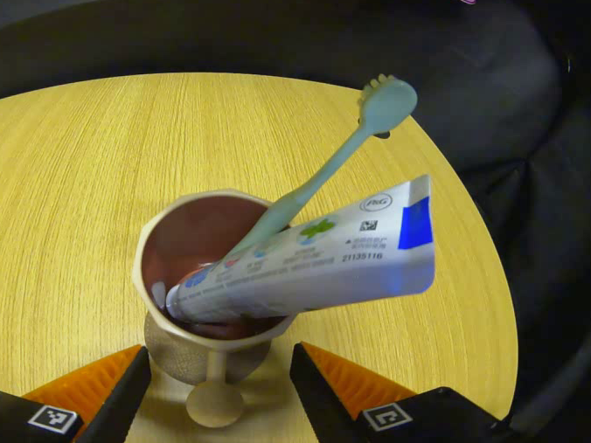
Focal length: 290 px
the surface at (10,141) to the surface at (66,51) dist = 243 mm.
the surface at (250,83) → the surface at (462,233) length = 410 mm.
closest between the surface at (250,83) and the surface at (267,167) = The surface at (267,167).
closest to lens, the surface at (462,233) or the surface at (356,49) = The surface at (462,233).
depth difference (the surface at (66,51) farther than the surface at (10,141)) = 73 mm.
